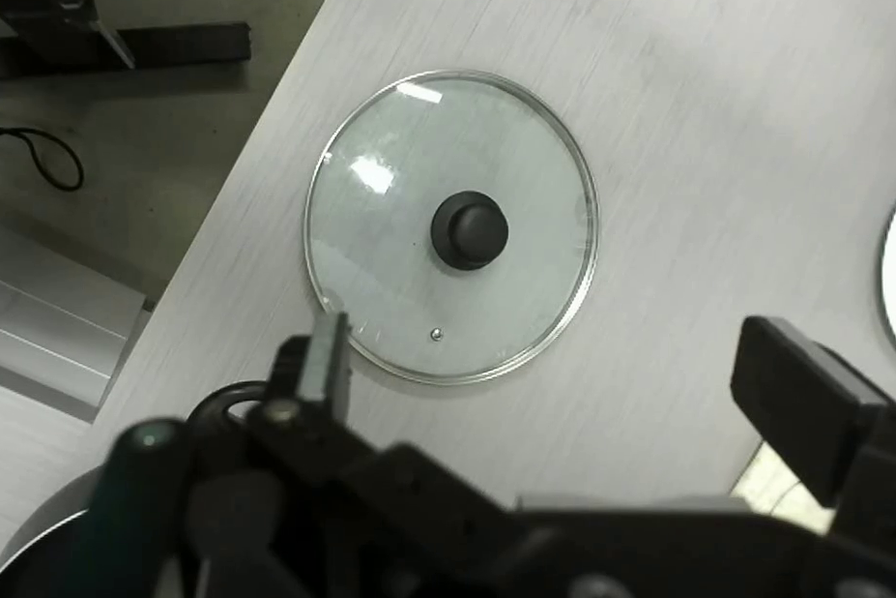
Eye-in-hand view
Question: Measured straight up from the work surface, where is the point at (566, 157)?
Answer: It's 0.0 centimeters up.

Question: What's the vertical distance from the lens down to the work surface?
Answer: The camera is at 53.9 centimeters.

